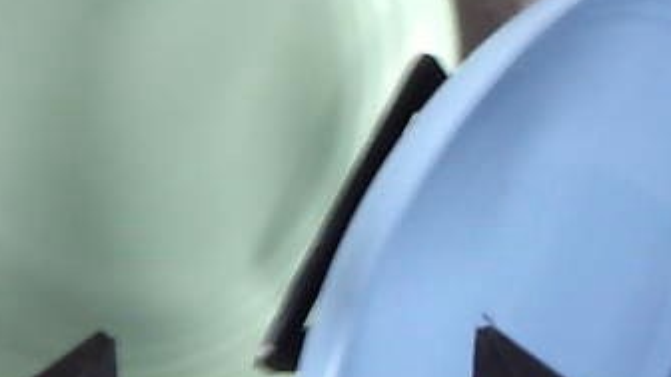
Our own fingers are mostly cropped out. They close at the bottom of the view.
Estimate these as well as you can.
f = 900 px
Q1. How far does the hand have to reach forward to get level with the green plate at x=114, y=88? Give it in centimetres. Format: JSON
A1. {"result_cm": 15.0}

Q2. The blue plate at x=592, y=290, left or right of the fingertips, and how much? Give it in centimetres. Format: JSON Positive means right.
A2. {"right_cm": 7.6}

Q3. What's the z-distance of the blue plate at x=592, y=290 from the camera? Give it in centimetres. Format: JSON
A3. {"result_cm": 22.8}

